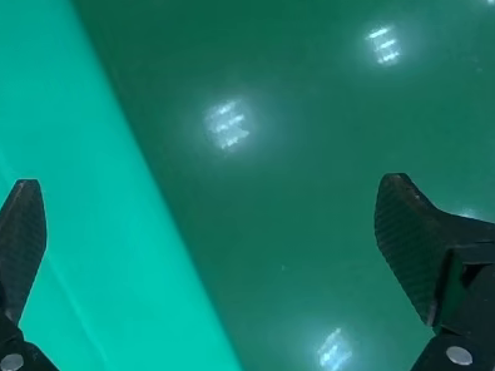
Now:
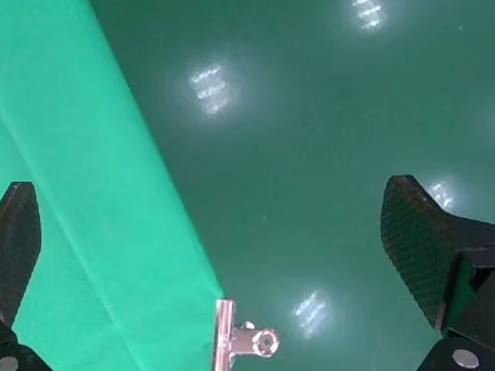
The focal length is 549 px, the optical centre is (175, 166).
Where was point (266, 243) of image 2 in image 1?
[288, 326]
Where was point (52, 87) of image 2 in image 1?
[71, 175]
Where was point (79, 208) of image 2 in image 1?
[98, 299]
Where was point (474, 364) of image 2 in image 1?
on the gripper
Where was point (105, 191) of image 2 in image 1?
[125, 279]
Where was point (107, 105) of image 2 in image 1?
[126, 191]
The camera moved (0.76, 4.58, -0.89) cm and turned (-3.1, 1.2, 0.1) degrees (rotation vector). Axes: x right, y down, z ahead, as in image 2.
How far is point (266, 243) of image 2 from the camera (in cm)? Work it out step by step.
In image 1: (288, 326)
Lens distortion: small
Without the rotation = (288, 326) rotated by (3.1, -1.2, -0.1) degrees = (275, 293)
Shift in y = 293 − 243 = 50 px
Pixels from centre = 293 − 166 = 127 px
Depth = (focal length × move down − pixels from centre × move ahead) / shift = (549 × 4.58 − 127 × (-0.89)) / 50 = (2514.42 − (-113.03)) / 50 = 2627.45 / 50 = 52.5 cm
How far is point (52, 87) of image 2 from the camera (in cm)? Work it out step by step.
In image 1: (71, 175)
Lens distortion: small
Without the rotation = (71, 175) rotated by (3.1, -1.2, -0.1) degrees = (59, 145)
Shift in y = 145 − 87 = 58 px
Pixels from centre = 145 − 166 = -21 px
Depth = (focal length × move down − pixels from centre × move ahead) / shift = (549 × 4.58 − (-21) × (-0.89)) / 58 = (2514.42 − 18.69) / 58 = 2495.73 / 58 = 43.0 cm
